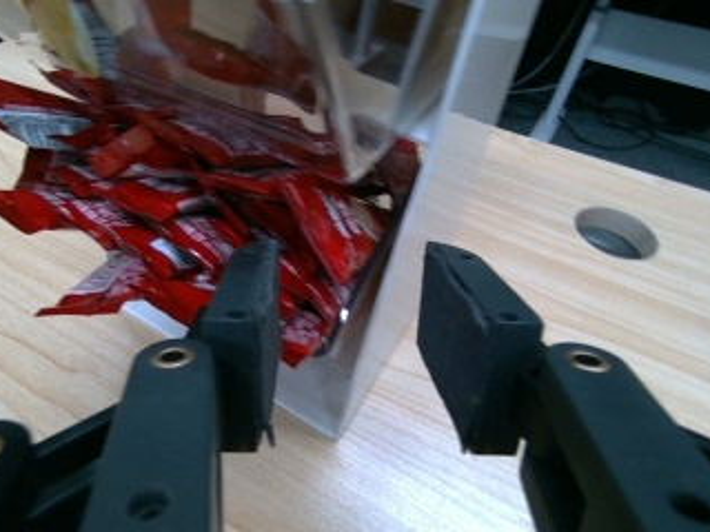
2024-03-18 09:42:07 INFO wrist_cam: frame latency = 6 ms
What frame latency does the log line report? The log line reports a frame latency of 6 ms.
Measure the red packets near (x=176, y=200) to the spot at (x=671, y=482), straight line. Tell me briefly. About 12.9 centimetres apart.
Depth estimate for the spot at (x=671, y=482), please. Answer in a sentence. It's 5.2 centimetres away.
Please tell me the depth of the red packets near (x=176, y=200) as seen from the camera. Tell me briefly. Looks like 14.0 centimetres.
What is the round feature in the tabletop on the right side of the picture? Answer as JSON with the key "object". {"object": "hole"}
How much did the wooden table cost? I can't tell what the table cost from a photo.
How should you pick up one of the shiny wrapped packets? Pinch a single packet gently by its edge and lift it slowly so the wrapper doesn't tear.
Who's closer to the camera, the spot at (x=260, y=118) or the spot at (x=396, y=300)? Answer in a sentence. That would be the spot at (x=260, y=118).
